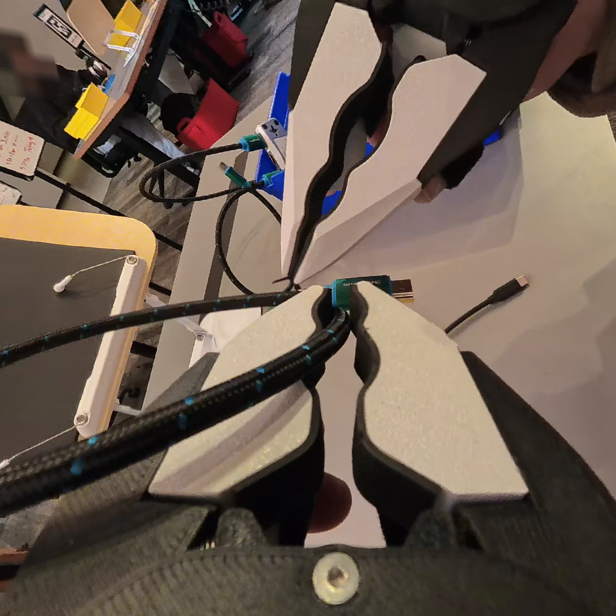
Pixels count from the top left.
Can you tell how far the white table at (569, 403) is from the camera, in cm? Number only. 25.3
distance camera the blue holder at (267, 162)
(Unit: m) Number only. 0.517
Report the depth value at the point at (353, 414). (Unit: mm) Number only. 383
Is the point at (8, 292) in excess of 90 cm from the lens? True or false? false
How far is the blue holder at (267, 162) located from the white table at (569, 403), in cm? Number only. 44.4
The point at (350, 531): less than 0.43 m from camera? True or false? true
